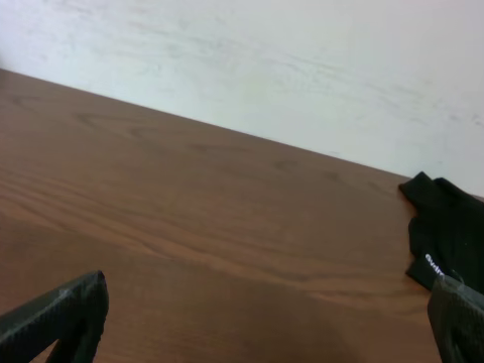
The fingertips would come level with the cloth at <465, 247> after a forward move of 28.4 cm.
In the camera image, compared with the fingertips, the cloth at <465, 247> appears higher.
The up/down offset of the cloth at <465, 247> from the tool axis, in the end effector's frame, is 18.8 cm down.
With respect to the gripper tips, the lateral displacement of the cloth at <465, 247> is 25.8 cm right.
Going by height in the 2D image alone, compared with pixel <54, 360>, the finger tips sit higher.
